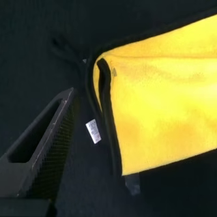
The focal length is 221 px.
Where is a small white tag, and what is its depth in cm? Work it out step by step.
Position in the image: (93, 131)
Edge pixels: (89, 121), (99, 141)
Size in pixels = √((99 − 89)² + (141 − 121)²) = 22 px
Physical size ≈ 2.5 cm
Distance from the camera = focal length × physical size / size in pixels = 221 × 2.5 / 22 = 25.1 cm
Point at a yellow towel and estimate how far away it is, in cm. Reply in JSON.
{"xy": [194, 95], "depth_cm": 23.8}
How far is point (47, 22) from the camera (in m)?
0.242
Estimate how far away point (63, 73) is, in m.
0.241
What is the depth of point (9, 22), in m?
0.238
